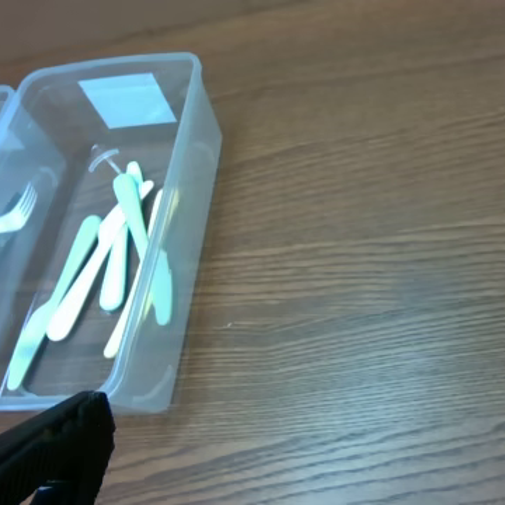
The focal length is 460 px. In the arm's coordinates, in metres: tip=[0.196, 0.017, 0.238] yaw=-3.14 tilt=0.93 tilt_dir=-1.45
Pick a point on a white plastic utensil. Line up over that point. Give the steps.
White plastic utensil: at (32, 334)
Going straight down, the gripper lands at: (373, 473)
Gap right in the picture ≈ -0.301 m
Gap up in the picture ≈ 0.109 m
Picture right, in the arm's axes = (cos(yaw), sin(yaw)) = (cos(-3.14), sin(-3.14)) = (-1.000, -0.002)
Picture up, in the arm's axes = (-sin(yaw), cos(yaw)) = (0.002, -1.000)
Move = gap right * picture right + gap up * picture up = -0.301 * (-1.000, -0.002) + 0.109 * (0.002, -1.000) = (0.301, -0.108) m
Goal = tip + move = (0.196, 0.017) + (0.301, -0.108) = (0.497, -0.091) m
Distance to move = sqrt(0.301^2 + (-0.108)^2) = 0.320 m
Lined up before the move (within 0.02 m)? 0.320 >= 0.02, so no
